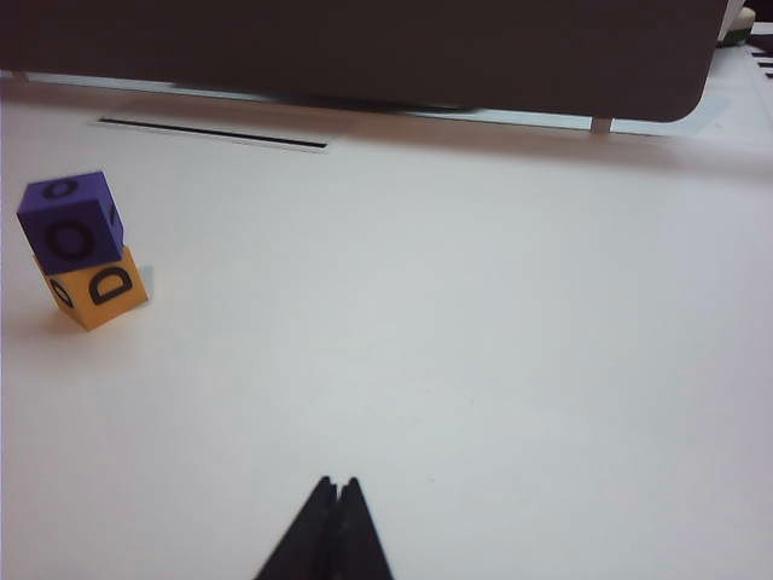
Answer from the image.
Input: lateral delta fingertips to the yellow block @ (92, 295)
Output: 8.5 inches to the left
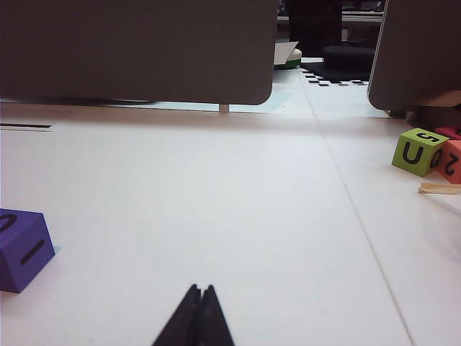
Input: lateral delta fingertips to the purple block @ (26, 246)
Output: 6.9 inches to the left
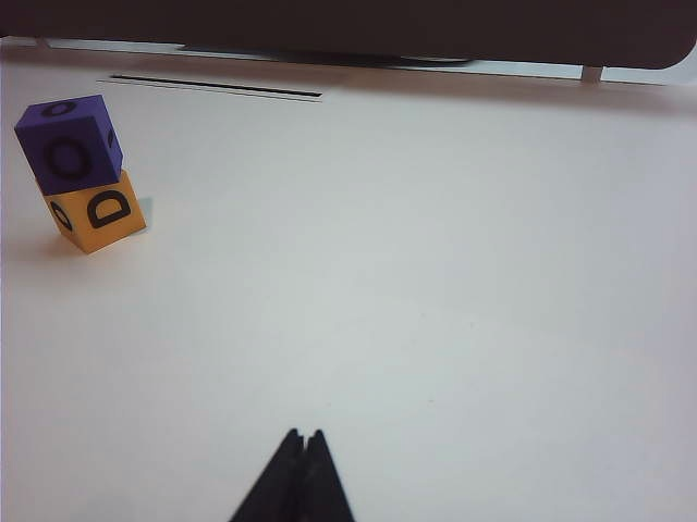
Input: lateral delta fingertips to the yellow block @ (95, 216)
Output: 7.5 inches to the left
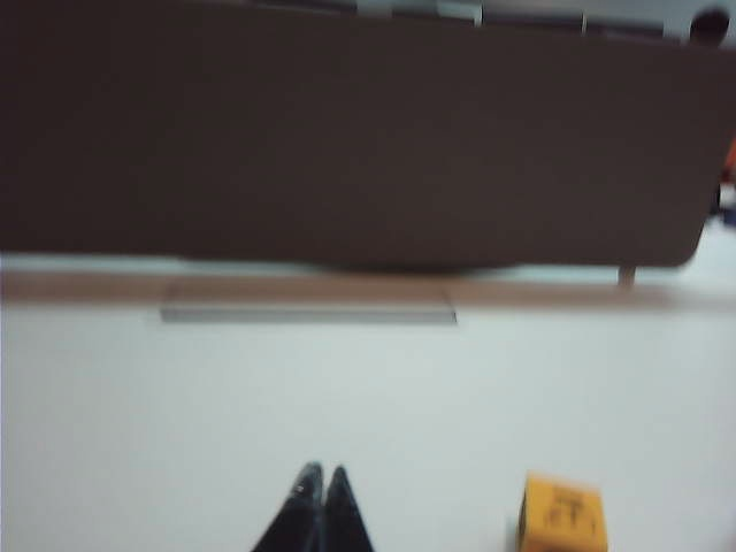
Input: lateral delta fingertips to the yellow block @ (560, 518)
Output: 5.0 inches to the right
